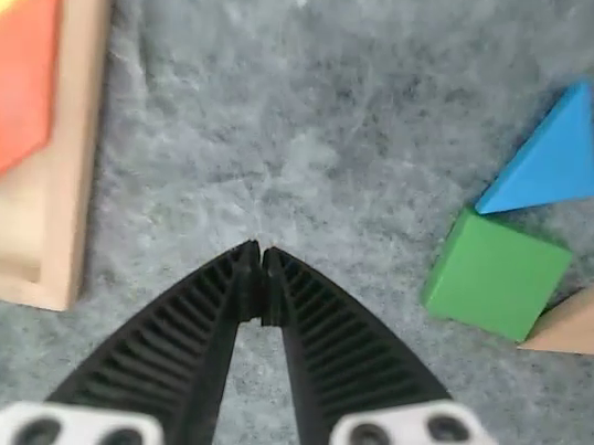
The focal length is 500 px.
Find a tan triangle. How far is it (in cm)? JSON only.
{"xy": [585, 322], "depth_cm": 16.5}
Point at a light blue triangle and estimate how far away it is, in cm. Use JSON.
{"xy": [552, 158], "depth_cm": 14.9}
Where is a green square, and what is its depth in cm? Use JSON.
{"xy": [498, 274], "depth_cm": 16.1}
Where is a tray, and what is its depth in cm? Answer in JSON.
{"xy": [82, 135], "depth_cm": 15.3}
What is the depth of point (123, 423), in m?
0.07
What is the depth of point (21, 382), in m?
0.19
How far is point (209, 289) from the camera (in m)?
0.11
